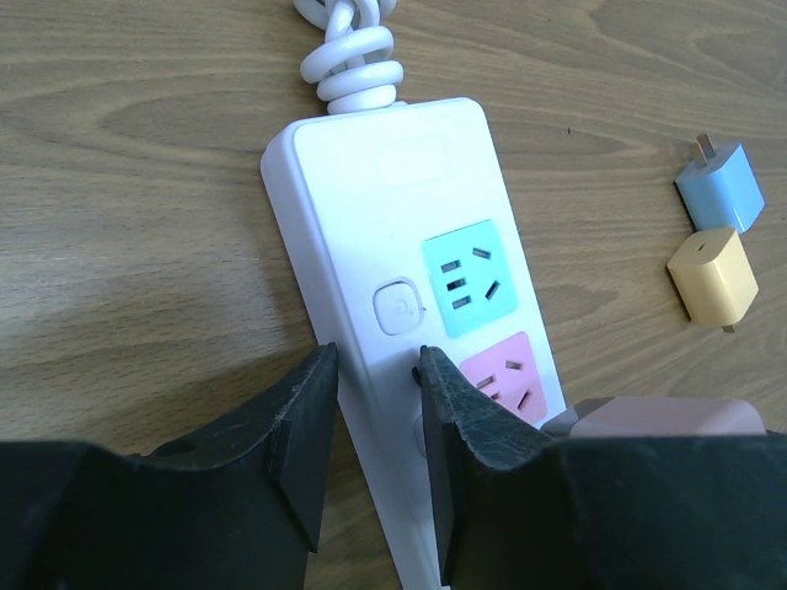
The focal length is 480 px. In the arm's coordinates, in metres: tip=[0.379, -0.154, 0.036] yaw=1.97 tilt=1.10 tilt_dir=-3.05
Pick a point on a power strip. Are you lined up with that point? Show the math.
Power strip: pixel (389, 199)
Going straight down, the gripper lands at: (378, 354)
Error right in the picture ≈ -0.001 m
Error up in the picture ≈ 0.047 m
Picture right, in the arm's axes = (cos(yaw), sin(yaw)) = (cos(1.97), sin(1.97)) = (-0.389, 0.921)
Picture up, in the arm's axes = (-sin(yaw), cos(yaw)) = (-0.921, -0.389)
Move = error right × picture right + error up × picture up = -0.001 × (-0.389, 0.921) + 0.047 × (-0.921, -0.389) = (-0.043, -0.019) m
Target = tip + move = (0.379, -0.154) + (-0.043, -0.019) = (0.336, -0.173) m
Length of the move = √((-0.043)² + (-0.019)²) = 0.047 m
Lined up (within 0.02 m)? 0.047 ≥ 0.02, so no
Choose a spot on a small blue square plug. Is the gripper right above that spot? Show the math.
Small blue square plug: pixel (717, 184)
Going straight down, the gripper lands at: (378, 354)
Error right in the picture ≈ 0.217 m
Error up in the picture ≈ 0.095 m
Picture right, in the arm's axes = (cos(yaw), sin(yaw)) = (cos(1.97), sin(1.97)) = (-0.389, 0.921)
Picture up, in the arm's axes = (-sin(yaw), cos(yaw)) = (-0.921, -0.389)
Move = error right × picture right + error up × picture up = 0.217 × (-0.389, 0.921) + 0.095 × (-0.921, -0.389) = (-0.172, 0.163) m
Target = tip + move = (0.379, -0.154) + (-0.172, 0.163) = (0.207, 0.009) m
Length of the move = √((-0.172)² + 0.163²) = 0.237 m
Lined up (within 0.02 m)? 0.237 ≥ 0.02, so no
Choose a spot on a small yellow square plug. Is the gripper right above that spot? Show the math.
Small yellow square plug: pixel (711, 273)
Going straight down, the gripper lands at: (378, 354)
Error right in the picture ≈ 0.204 m
Error up in the picture ≈ 0.044 m
Picture right, in the arm's axes = (cos(yaw), sin(yaw)) = (cos(1.97), sin(1.97)) = (-0.389, 0.921)
Picture up, in the arm's axes = (-sin(yaw), cos(yaw)) = (-0.921, -0.389)
Move = error right × picture right + error up × picture up = 0.204 × (-0.389, 0.921) + 0.044 × (-0.921, -0.389) = (-0.120, 0.171) m
Target = tip + move = (0.379, -0.154) + (-0.120, 0.171) = (0.259, 0.017) m
Length of the move = √((-0.120)² + 0.171²) = 0.209 m
Lined up (within 0.02 m)? 0.209 ≥ 0.02, so no
